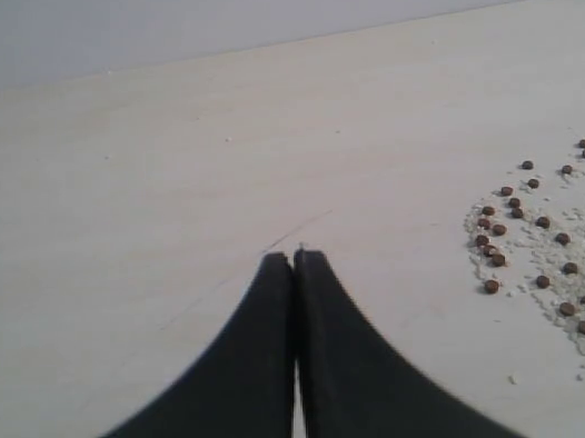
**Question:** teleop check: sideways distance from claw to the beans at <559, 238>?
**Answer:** 17.6 cm to the right

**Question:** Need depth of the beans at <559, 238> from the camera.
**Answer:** 35.9 cm

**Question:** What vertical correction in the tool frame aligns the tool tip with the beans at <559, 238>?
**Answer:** 11.0 cm down

